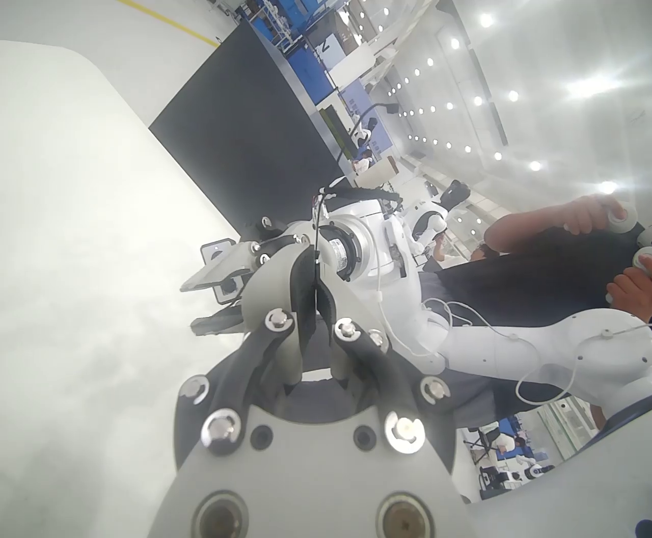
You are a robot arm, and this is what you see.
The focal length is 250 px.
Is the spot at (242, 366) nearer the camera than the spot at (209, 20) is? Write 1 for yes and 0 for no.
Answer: 1
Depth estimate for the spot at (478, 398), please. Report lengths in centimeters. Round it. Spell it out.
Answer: fifty-six centimetres
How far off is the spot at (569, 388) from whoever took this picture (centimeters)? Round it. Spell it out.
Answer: thirty-three centimetres
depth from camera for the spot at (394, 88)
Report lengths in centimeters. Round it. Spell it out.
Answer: six hundred four centimetres
